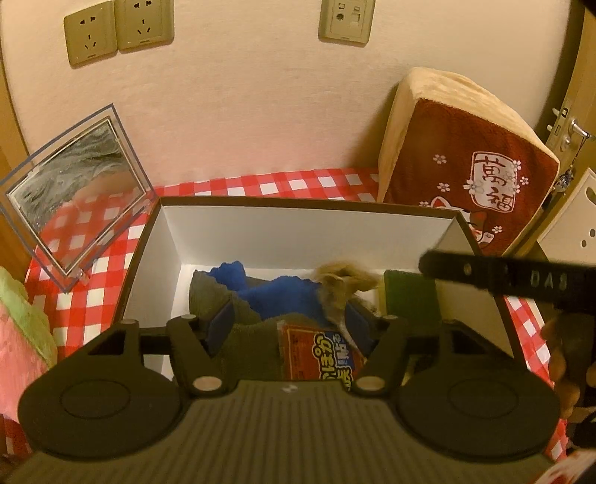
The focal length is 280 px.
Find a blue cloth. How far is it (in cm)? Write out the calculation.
Position in the image: (286, 295)
Opposite edges: (218, 282), (322, 309)
Span in pixels = √((322 − 218)² + (309 − 282)²) = 107 px
Physical span ≈ 11.1 cm
Distance from the camera = focal length × physical span ÷ span in pixels = 280 × 11.1 ÷ 107 = 29.0 cm
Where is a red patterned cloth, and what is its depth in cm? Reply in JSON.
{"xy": [79, 315], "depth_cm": 27.3}
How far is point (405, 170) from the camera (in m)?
0.318
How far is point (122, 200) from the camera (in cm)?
36.3
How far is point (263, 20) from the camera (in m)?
0.305
